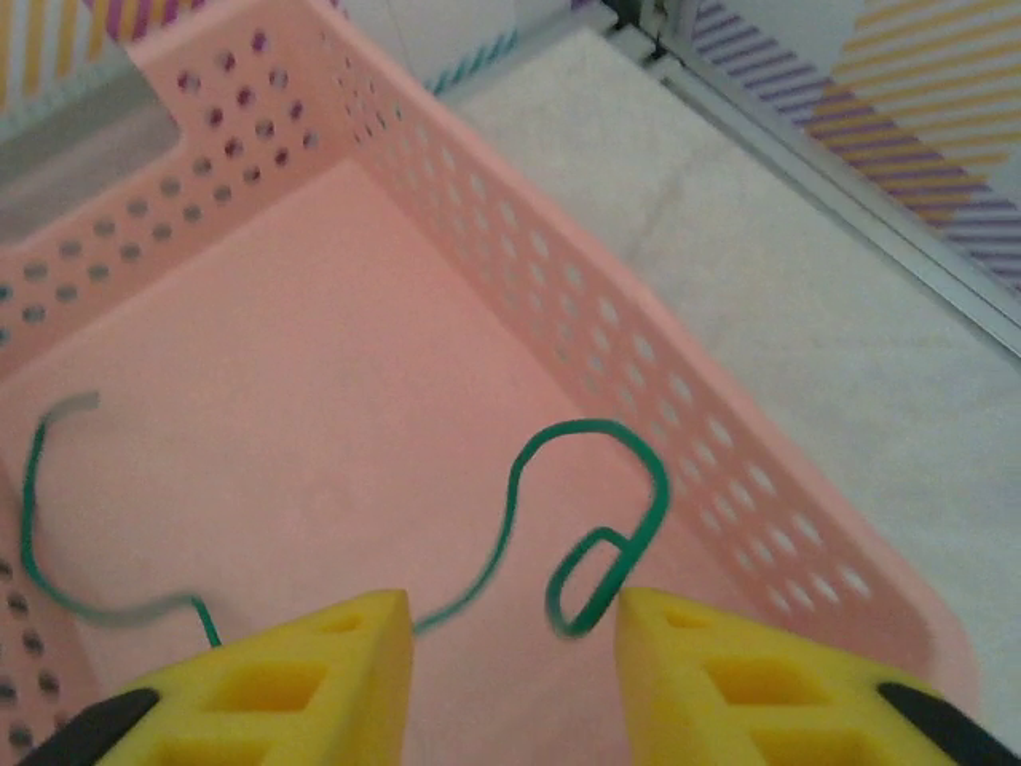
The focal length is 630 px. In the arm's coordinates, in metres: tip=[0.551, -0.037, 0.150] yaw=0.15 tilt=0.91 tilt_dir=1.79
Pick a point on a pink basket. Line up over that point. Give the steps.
Pink basket: at (527, 272)
Where the gripper would land: (545, 658)
Error right in the picture ≈ 0.001 m
Error up in the picture ≈ 0.111 m
Picture right, in the arm's axes = (cos(yaw), sin(yaw)) = (cos(0.15), sin(0.15)) = (0.989, 0.149)
Picture up, in the arm's axes = (-sin(yaw), cos(yaw)) = (-0.149, 0.989)
Move = error right * picture right + error up * picture up = 0.001 * (0.989, 0.149) + 0.111 * (-0.149, 0.989) = (-0.016, 0.110) m
Target = tip + move = (0.551, -0.037) + (-0.016, 0.110) = (0.535, 0.073) m
Distance to move = sqrt((-0.016)^2 + 0.110^2) = 0.111 m
Lined up before the move (within 0.02 m)? 0.111 >= 0.02, so no
